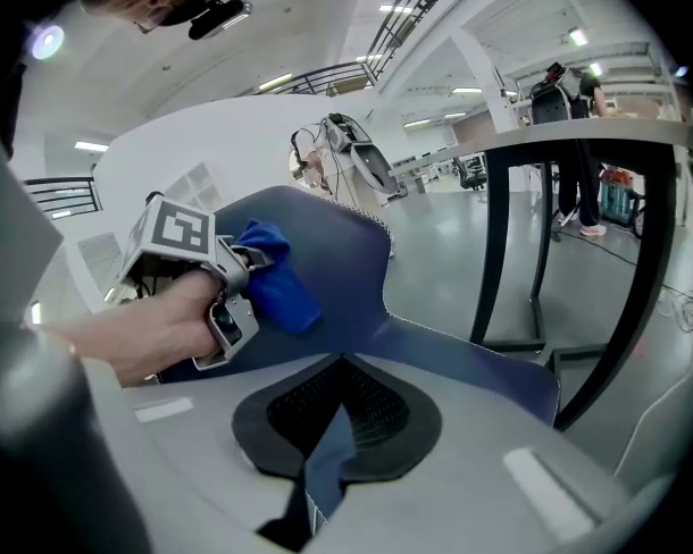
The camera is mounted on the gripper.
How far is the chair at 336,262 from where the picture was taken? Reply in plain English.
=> The chair at 336,262 has a depth from the camera of 31.7 centimeters.
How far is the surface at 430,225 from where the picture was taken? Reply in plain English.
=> The surface at 430,225 has a depth from the camera of 200.3 centimeters.
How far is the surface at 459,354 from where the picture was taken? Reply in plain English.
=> The surface at 459,354 has a depth from the camera of 26.6 centimeters.
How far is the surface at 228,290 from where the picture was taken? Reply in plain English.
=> The surface at 228,290 has a depth from the camera of 15.2 centimeters.
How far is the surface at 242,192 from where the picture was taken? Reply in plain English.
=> The surface at 242,192 has a depth from the camera of 176.3 centimeters.
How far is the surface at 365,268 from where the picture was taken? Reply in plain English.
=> The surface at 365,268 has a depth from the camera of 34.1 centimeters.
